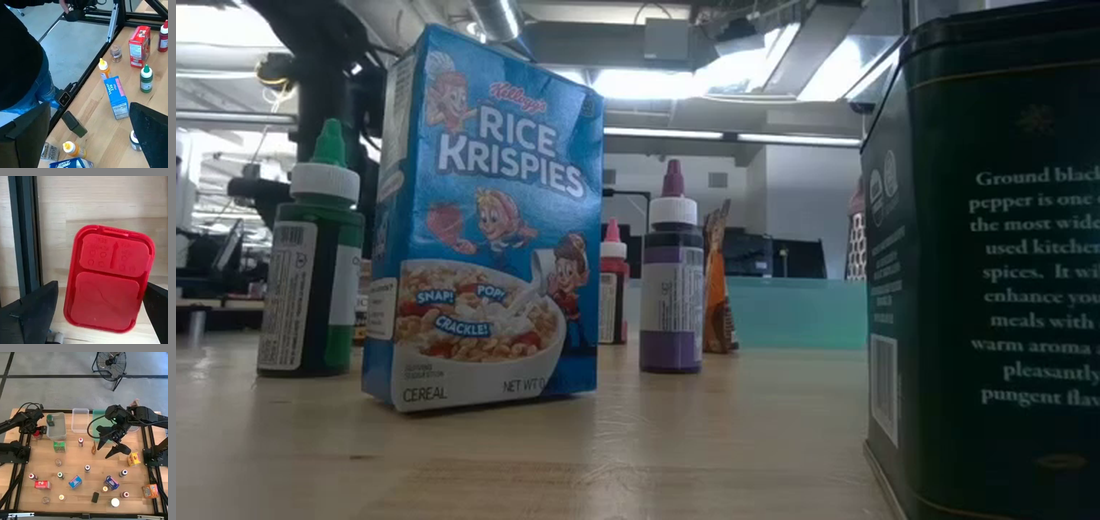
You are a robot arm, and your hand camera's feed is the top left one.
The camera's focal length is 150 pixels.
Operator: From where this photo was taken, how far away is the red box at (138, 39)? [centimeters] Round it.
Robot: 44 centimeters.
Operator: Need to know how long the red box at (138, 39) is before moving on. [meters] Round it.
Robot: I'd guess 0.14 meters.
